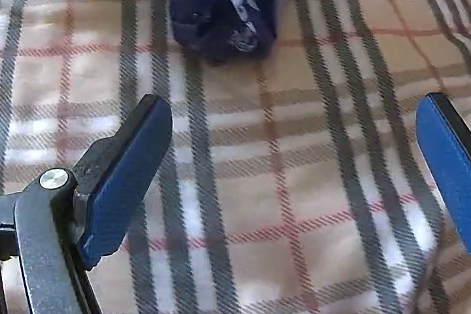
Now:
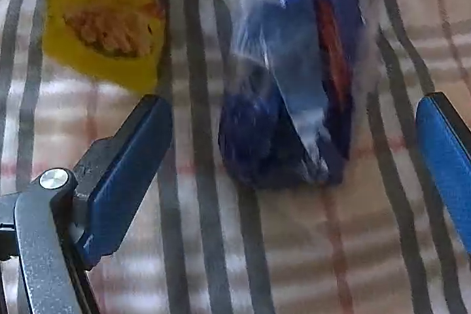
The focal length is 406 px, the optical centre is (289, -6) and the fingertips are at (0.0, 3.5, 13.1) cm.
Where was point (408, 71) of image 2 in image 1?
out of view
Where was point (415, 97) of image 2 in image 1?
[339, 3]
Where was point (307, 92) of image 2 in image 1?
out of view
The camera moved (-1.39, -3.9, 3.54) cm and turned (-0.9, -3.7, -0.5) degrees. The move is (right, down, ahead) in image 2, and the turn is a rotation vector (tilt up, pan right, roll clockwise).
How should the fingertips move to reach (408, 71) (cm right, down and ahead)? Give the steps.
In image 1: out of view, so can't triangulate
Estimated depth ~ 15.9 cm
Right of the camera ~ 4.9 cm
Down from the camera ~ 3.2 cm
Offset = (right, down, depth) - fingertips = (4.9, 3.2, 15.9) - (0.0, 3.5, 13.1) = (4.9, -0.3, 2.8) cm
Between the fingers? no
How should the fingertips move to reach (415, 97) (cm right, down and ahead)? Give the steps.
In image 1: (339, 3)
Lens distortion: small
Without the rotation = (339, 3) rotated by (0.9, 3.7, 0.5) degrees = (366, -3)
Shift in y = -3 - 97 = -100 px
Pixels from centre = -3 - (-6) = 3 px
Depth = (focal length * move down - pixels from centre * move ahead) / shift = (406 * (-3.9) - 3 * 3.54) / (-100) = (-1583.4 - 10.62) / (-100) = -1594.02 / (-100) = 15.9 cm
Right of the camera ~ 5.2 cm
Down from the camera ~ 4.3 cm
Offset = (right, down, depth) - fingertips = (5.2, 4.3, 15.9) - (0.0, 3.5, 13.1) = (5.2, 0.8, 2.8) cm
Between the fingers? no
